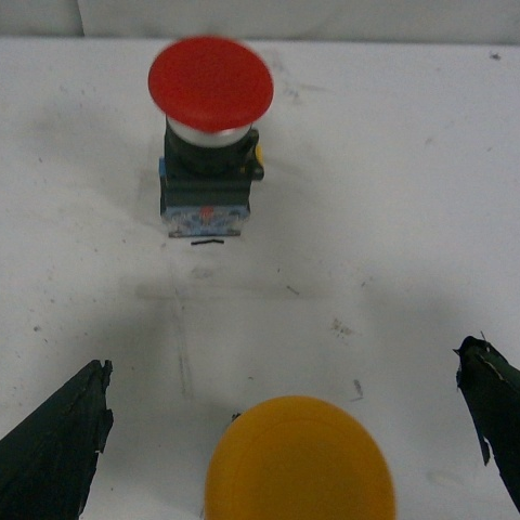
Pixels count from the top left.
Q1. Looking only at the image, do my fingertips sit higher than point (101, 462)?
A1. Yes.

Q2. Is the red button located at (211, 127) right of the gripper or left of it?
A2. Left, I think.

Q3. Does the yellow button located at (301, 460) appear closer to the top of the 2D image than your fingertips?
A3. No.

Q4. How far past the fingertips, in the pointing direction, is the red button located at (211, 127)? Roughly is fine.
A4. Approximately 0.06 meters.

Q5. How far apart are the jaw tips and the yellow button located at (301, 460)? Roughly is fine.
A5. Approximately 0.02 meters.

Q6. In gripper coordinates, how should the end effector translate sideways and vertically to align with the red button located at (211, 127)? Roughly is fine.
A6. The gripper should go 0.01 meters left and 0.04 meters up.

